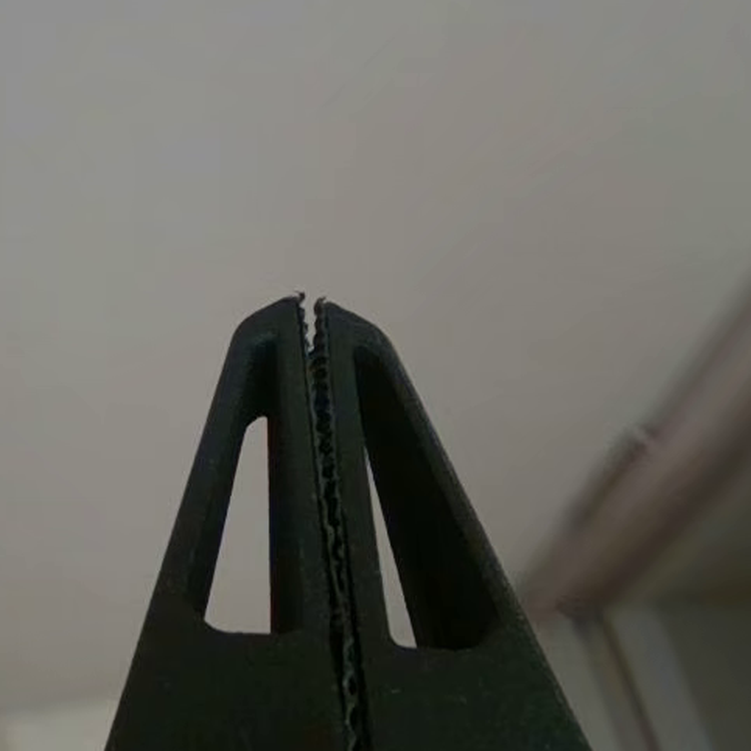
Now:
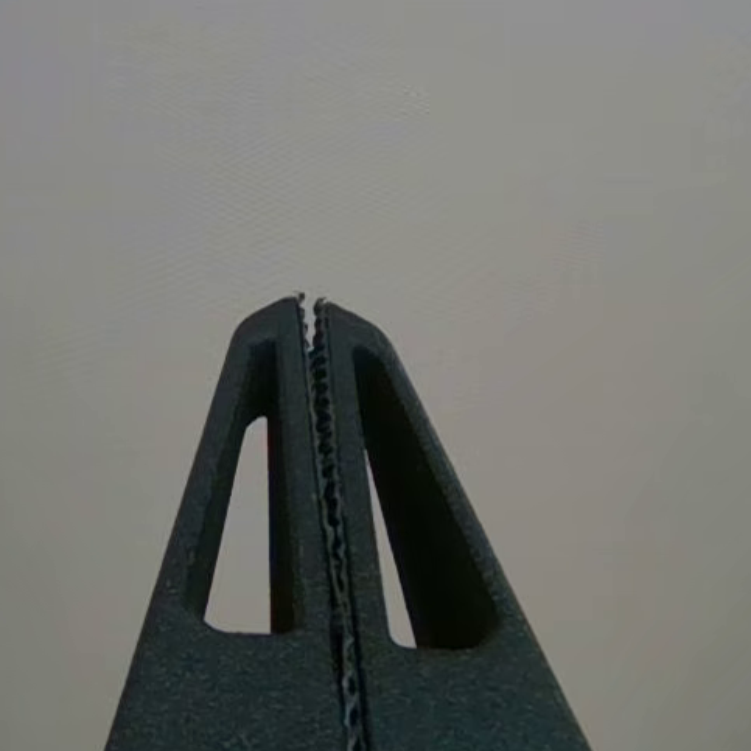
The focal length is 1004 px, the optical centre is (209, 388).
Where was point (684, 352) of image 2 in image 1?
[408, 266]
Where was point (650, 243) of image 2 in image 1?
[374, 177]
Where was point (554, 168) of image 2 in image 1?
[274, 118]
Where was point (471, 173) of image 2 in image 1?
[187, 128]
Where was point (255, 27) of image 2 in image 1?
out of view
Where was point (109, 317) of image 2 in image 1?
out of view
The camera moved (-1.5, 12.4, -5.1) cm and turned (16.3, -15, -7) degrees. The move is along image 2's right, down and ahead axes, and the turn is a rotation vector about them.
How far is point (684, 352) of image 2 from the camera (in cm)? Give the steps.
In image 1: (408, 266)
Lens distortion: small
Without the rotation = (408, 266) rotated by (-16.3, 15, 7) degrees = (705, 602)
Shift in y = 602 - 352 = 250 px
Pixels from centre = 602 - 388 = 214 px
Depth = (focal length · move down - pixels from centre · move ahead) / shift = (1004 · 12.4 - 214 · (-5.1)) / 250 = (12449.6 - (-1091.4)) / 250 = 13541 / 250 = 54.2 cm
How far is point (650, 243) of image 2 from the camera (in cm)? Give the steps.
In image 1: (374, 177)
Lens distortion: small
Without the rotation = (374, 177) rotated by (-16.3, 15, 7) degrees = (668, 501)
Shift in y = 501 - 243 = 258 px
Pixels from centre = 501 - 388 = 113 px
Depth = (focal length · move down - pixels from centre · move ahead) / shift = (1004 · 12.4 - 113 · (-5.1)) / 258 = (12449.6 - (-576.3)) / 258 = 13025.9 / 258 = 50.5 cm
